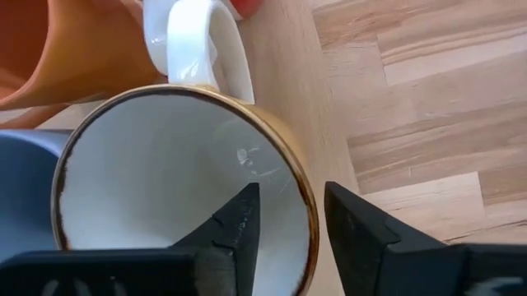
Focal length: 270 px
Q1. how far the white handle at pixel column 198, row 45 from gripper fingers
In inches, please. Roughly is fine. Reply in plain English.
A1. Distance from the fingertips to the white handle at pixel column 198, row 45: 3 inches.

